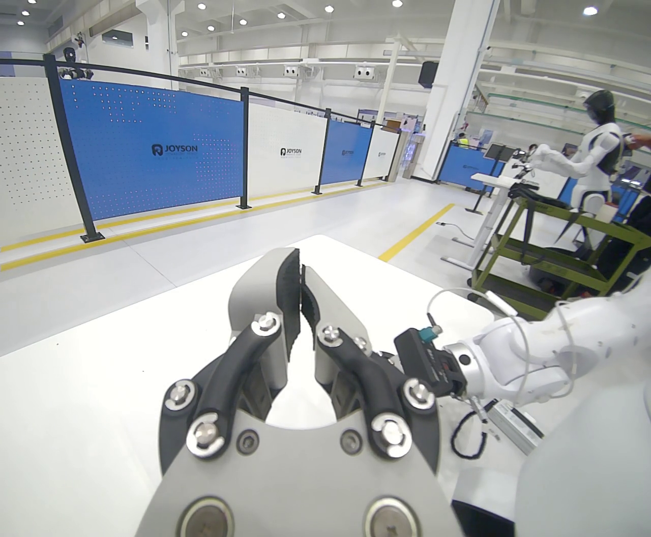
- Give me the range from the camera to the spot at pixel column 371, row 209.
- ~3.41 m
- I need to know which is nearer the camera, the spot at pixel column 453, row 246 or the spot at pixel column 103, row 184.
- the spot at pixel column 103, row 184
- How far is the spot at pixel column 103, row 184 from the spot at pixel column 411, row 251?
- ~2.71 m
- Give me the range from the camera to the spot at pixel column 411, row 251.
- ~2.48 m
